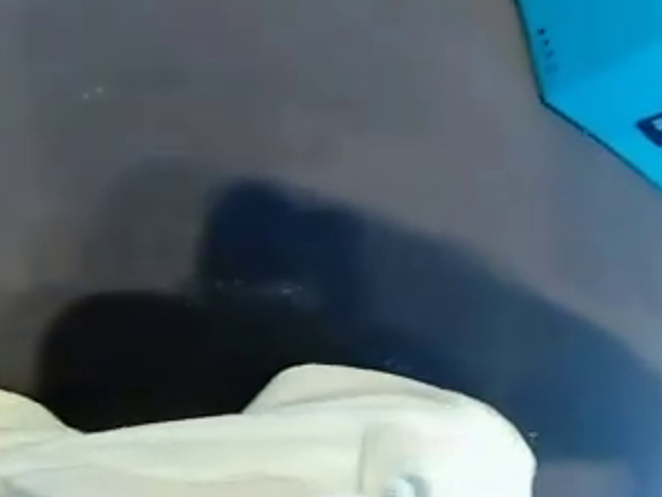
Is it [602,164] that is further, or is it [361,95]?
[602,164]

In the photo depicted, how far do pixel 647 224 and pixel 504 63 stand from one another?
8.71 inches

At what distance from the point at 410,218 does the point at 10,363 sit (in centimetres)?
19.5

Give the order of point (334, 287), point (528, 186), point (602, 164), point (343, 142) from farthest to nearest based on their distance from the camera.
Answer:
1. point (602, 164)
2. point (528, 186)
3. point (343, 142)
4. point (334, 287)

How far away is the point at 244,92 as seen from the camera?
213 millimetres

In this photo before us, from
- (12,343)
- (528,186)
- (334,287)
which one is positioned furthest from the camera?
(528,186)

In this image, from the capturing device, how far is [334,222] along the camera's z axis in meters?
0.22

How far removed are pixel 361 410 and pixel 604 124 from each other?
1.139 ft

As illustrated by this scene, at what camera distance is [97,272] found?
0.17 m

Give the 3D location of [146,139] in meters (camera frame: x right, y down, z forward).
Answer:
(-0.076, -0.049, 0.186)

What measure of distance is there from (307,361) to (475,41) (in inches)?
10.23

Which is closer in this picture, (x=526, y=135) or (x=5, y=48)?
(x=5, y=48)

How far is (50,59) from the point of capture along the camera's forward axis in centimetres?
17.4

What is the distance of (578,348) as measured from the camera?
29.4 cm

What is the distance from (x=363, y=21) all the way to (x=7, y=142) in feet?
0.66

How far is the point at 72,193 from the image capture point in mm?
167

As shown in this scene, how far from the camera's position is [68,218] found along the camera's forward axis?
0.538ft

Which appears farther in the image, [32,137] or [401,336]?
[401,336]

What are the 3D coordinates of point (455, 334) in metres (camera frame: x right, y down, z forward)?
(0.066, 0.043, 0.239)

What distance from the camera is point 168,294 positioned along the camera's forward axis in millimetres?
176

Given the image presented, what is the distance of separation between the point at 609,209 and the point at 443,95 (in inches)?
7.49

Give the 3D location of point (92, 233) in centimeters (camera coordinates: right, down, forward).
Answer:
(-9.1, -0.9, 16.7)

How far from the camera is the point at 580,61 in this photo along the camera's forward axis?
30.2 centimetres
